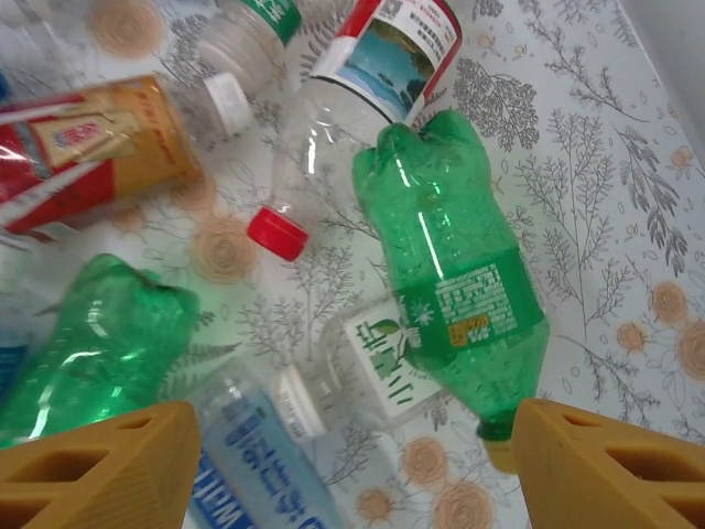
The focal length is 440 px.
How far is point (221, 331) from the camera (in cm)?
25.1
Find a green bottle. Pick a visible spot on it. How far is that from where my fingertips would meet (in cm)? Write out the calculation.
Where the fingertips would meet: at (356, 421), depth ≈ 9.4 cm
Green bottle: at (476, 322), depth ≈ 17.1 cm
Ahead = object depth - fingertip depth = 17.1 - 9.4 = 7.7 cm
Right of the fingertips ≈ 4.8 cm
Down from the fingertips ≈ -1.1 cm
Distance = √(ahead² + right² + down²) = √(7.7² + 4.8² + (-1.1)²) = 9.1 cm
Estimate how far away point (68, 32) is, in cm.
25.3
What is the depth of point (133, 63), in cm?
25.8
